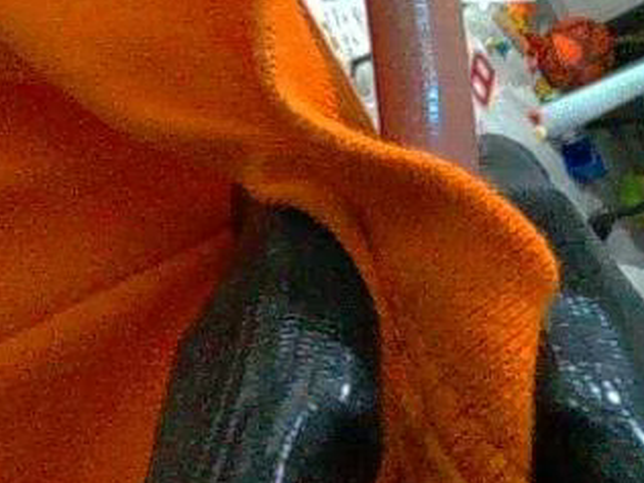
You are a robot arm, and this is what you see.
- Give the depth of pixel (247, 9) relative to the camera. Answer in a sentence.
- Measured from the camera, pixel (247, 9) is 70 mm away.
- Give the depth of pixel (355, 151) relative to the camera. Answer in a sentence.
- Measured from the camera, pixel (355, 151) is 60 mm away.
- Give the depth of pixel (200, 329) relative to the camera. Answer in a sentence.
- Measured from the camera, pixel (200, 329) is 62 mm away.
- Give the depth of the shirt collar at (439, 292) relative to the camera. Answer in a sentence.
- Measured from the camera, the shirt collar at (439, 292) is 60 mm away.
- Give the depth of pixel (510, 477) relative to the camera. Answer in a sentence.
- Measured from the camera, pixel (510, 477) is 58 mm away.
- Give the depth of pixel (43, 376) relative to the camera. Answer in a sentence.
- Measured from the camera, pixel (43, 376) is 95 mm away.
